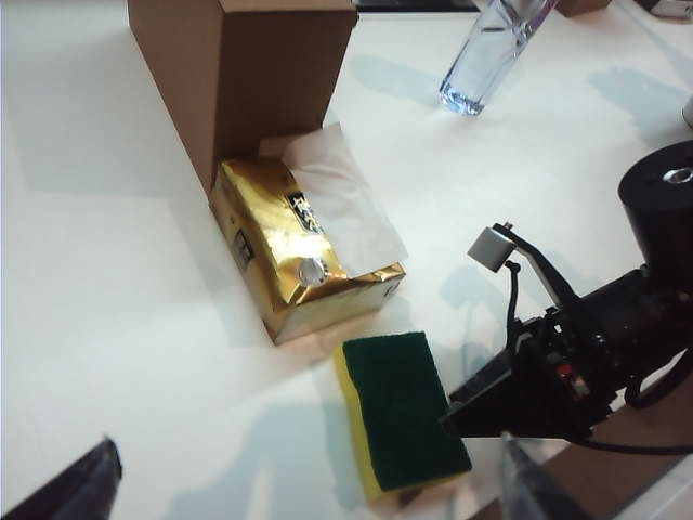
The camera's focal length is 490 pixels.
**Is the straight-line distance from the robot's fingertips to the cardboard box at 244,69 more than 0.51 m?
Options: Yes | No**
No

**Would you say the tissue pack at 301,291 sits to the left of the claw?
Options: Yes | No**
Yes

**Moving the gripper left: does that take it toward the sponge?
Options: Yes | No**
No

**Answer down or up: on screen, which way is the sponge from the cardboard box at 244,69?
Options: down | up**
down

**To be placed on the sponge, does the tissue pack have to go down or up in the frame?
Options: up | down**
down

